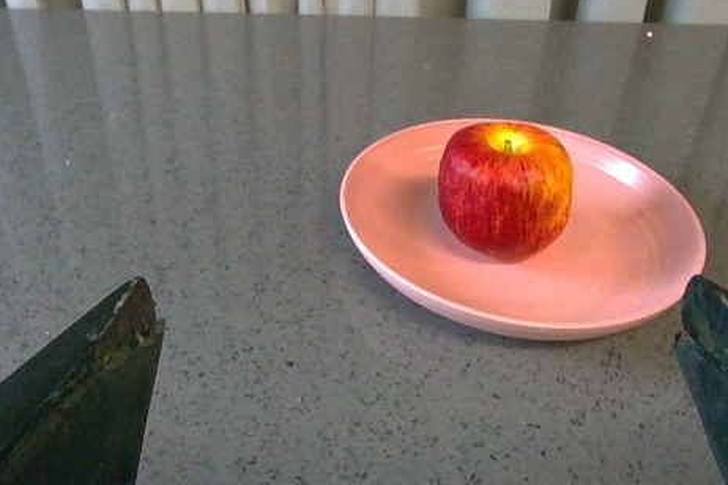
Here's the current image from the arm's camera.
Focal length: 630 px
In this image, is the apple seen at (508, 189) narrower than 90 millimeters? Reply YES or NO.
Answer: YES
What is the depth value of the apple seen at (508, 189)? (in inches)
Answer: 11.9
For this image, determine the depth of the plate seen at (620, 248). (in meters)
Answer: 0.349
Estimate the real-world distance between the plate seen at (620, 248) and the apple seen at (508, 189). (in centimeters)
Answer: 9.5
